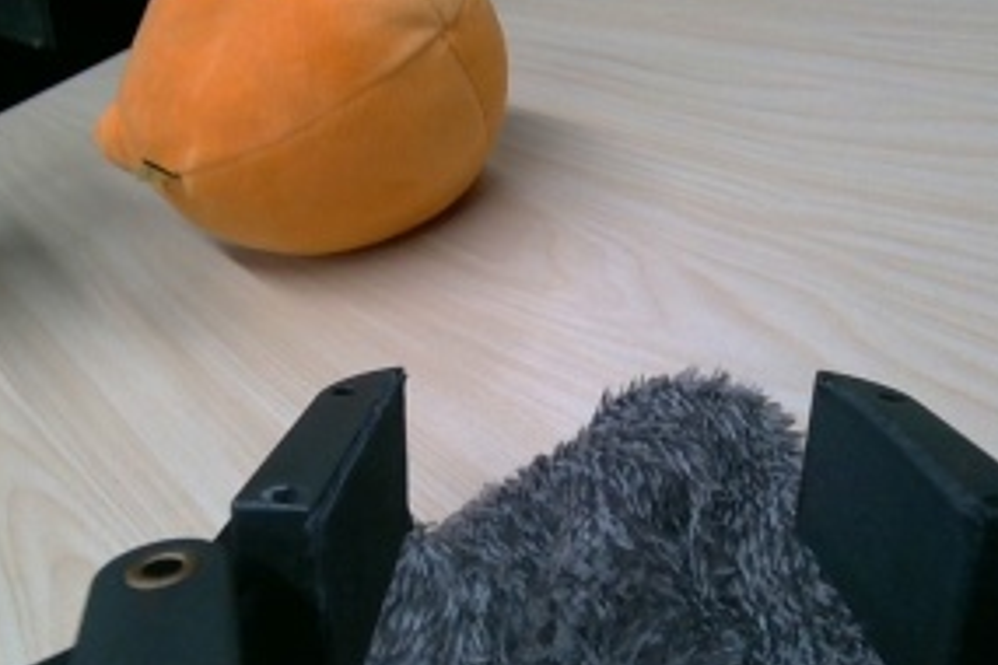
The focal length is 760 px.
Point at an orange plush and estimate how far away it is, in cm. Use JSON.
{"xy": [306, 110], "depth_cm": 22.8}
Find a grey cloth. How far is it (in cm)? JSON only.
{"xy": [618, 642], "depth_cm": 11.3}
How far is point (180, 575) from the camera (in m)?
0.07
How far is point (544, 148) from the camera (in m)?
0.31
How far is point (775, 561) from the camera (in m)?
0.12
